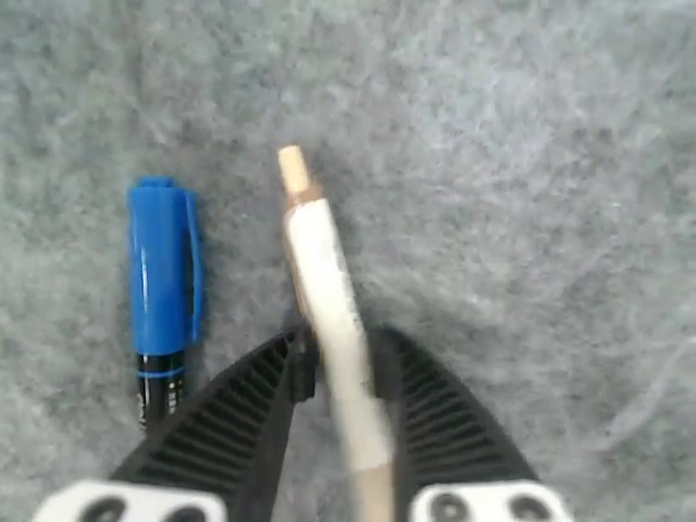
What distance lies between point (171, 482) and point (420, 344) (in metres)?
0.07

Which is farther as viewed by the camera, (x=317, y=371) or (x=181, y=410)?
(x=317, y=371)

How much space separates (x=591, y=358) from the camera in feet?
0.40

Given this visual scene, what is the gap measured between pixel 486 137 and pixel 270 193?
0.05 metres

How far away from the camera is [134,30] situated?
118 mm

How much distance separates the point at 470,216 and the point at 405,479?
0.207ft

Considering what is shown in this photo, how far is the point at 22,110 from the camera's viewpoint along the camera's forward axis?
0.12 meters

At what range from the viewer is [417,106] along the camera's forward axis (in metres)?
0.12

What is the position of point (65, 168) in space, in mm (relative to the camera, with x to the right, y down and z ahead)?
(-73, -23, 122)

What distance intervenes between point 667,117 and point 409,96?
0.201 feet

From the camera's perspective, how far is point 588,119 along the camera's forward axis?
11.7 centimetres

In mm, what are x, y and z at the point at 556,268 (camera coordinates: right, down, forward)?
(48, 2, 120)

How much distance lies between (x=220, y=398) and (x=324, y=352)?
0.087 feet

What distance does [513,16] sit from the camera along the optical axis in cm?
11.5

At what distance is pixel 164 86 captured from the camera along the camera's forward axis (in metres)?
0.12

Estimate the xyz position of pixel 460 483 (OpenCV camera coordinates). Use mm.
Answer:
(17, 37, 81)

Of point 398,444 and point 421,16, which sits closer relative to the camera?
point 398,444

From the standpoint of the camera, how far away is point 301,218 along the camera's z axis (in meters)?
0.11

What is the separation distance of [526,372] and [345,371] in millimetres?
46

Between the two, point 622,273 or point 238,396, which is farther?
point 622,273

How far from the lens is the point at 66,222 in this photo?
124 millimetres
